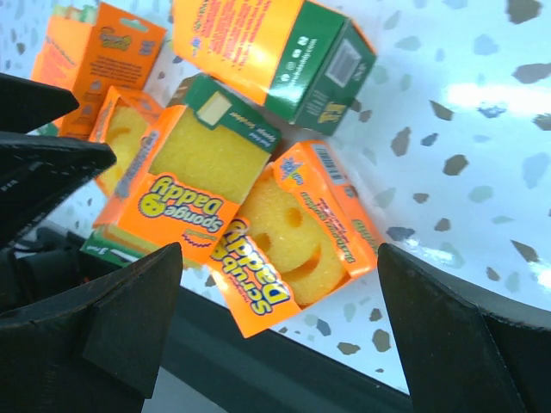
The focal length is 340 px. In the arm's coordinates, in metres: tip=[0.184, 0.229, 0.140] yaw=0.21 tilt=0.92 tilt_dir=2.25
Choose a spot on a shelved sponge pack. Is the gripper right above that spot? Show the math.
Shelved sponge pack: pixel (200, 161)
Going straight down, the gripper lands at: (348, 228)
Error right in the image ≈ -0.088 m
Error up in the image ≈ 0.044 m
Image right, in the arm's axes = (cos(yaw), sin(yaw)) = (cos(0.21), sin(0.21)) = (0.978, 0.208)
Image up, in the arm's axes = (-sin(yaw), cos(yaw)) = (-0.208, 0.978)
Move = error right * image right + error up * image up = -0.088 * (0.978, 0.208) + 0.044 * (-0.208, 0.978) = (-0.095, 0.025) m
Target = tip + move = (0.184, 0.229) + (-0.095, 0.025) = (0.089, 0.254) m
Distance to move = sqrt((-0.095)^2 + 0.025^2) = 0.098 m
Lined up (within 0.02 m)? 0.098 >= 0.02, so no
